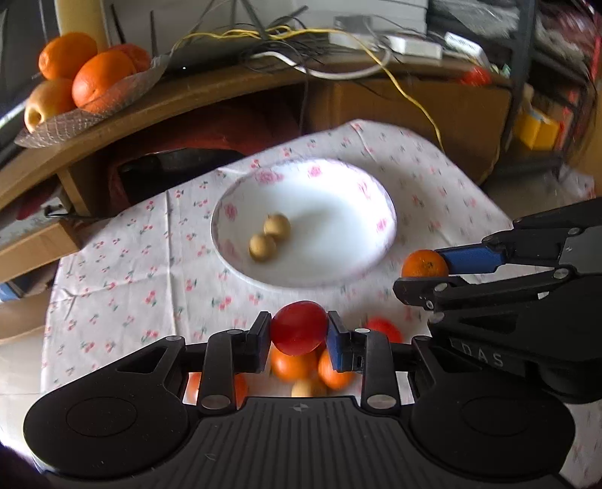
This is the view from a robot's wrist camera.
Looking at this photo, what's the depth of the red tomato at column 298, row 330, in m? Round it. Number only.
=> 0.14
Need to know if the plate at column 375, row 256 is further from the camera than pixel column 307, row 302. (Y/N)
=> Y
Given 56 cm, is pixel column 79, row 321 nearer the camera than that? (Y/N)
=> Y
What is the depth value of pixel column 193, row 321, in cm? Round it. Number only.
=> 24
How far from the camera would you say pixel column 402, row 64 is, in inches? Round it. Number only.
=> 14
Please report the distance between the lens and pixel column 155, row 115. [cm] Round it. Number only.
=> 27
